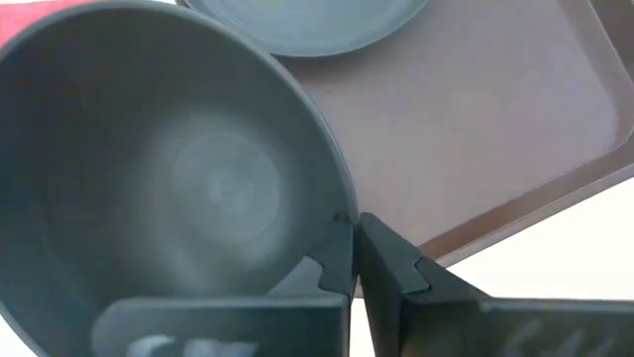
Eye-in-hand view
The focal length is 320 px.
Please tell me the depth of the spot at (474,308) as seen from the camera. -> 1.4in.
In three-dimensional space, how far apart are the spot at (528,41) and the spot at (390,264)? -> 12.4in.
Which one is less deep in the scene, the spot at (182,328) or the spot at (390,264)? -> The spot at (182,328).
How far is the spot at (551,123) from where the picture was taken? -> 11.2in.
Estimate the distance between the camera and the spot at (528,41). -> 11.4in.
